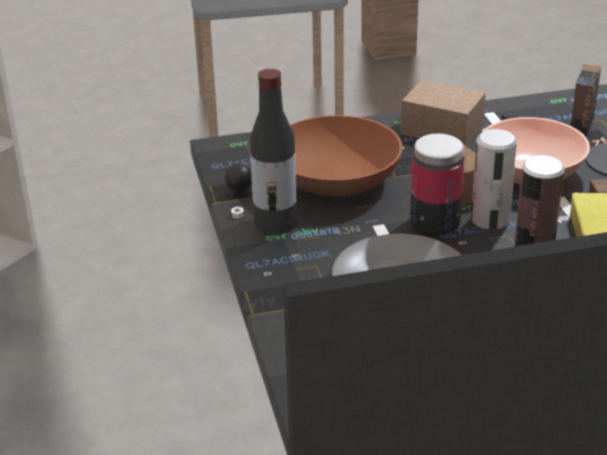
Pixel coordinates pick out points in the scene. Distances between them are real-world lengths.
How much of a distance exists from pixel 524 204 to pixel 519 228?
1.61 inches

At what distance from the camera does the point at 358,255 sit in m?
1.461

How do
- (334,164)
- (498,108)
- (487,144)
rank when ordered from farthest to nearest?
(498,108), (334,164), (487,144)

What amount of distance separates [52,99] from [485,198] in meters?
2.434

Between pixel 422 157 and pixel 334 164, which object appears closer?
pixel 422 157

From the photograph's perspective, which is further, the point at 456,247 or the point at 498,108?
the point at 498,108

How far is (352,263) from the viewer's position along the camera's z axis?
1.448 metres

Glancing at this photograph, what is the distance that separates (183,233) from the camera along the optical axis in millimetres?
2965

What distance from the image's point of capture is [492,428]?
1.148 metres

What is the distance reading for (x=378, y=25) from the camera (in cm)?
376.3

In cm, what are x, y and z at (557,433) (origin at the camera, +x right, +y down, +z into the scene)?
(27.0, 21.9, 117.6)

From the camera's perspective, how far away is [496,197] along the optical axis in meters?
1.493

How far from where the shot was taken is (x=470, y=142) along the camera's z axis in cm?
173.5

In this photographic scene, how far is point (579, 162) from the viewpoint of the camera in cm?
157.8

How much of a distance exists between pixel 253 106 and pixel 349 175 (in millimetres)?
1961

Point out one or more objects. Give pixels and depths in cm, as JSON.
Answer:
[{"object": "bottle", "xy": [273, 160], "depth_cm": 146.4}, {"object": "can", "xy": [539, 200], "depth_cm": 140.9}]

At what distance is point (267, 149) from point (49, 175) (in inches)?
75.21

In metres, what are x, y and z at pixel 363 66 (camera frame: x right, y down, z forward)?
(0.207, -0.552, 3.803)
